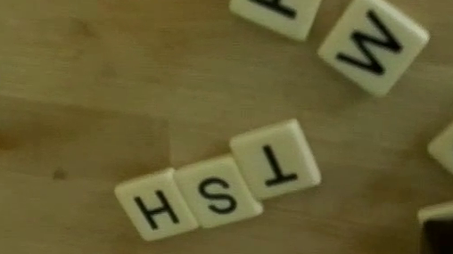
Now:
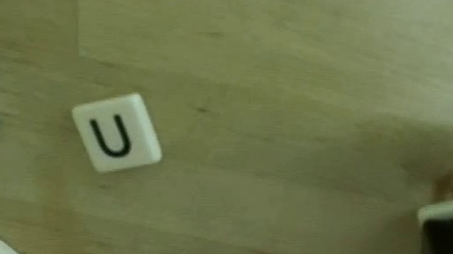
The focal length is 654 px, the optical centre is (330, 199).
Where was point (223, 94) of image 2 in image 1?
out of view
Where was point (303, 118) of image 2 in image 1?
out of view
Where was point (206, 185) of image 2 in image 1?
out of view
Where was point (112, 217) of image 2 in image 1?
out of view
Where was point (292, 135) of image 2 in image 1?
out of view
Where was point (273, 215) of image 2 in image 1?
out of view
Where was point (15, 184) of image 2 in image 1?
out of view
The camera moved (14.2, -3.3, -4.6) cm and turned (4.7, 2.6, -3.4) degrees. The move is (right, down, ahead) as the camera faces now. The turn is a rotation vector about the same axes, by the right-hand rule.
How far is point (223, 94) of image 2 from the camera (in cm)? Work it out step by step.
Same point in image 1: out of view, so can't triangulate
Depth by eye ≈ 16.7 cm
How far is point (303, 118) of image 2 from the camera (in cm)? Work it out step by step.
Same point in image 1: out of view, so can't triangulate
Depth by eye ≈ 16.7 cm
